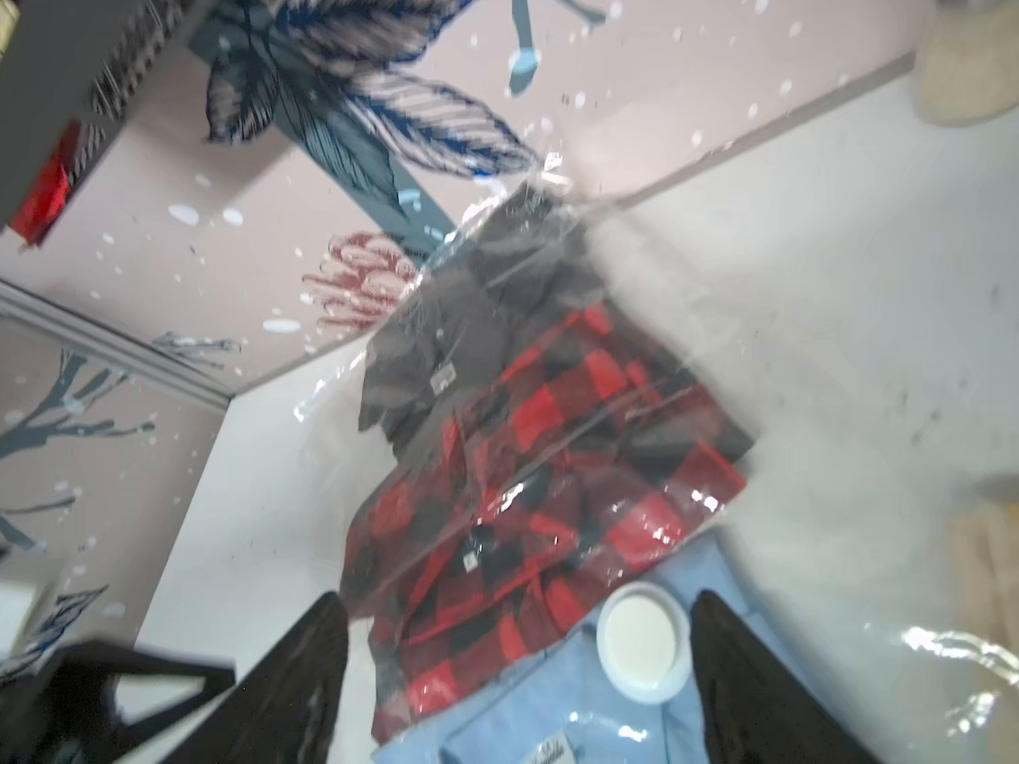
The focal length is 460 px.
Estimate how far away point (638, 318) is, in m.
0.388
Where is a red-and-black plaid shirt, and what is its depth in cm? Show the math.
Location: (579, 470)
Opposite edges: (371, 649), (689, 372)
Span in pixels = √((689 - 371)² + (649 - 372)²) = 422 px
Real span ≈ 31.8 cm
Depth = focal length · real span / span in pixels = 460 · 31.8 / 422 = 34.7 cm
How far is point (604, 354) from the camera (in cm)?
35.9
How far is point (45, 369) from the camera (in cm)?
69.4
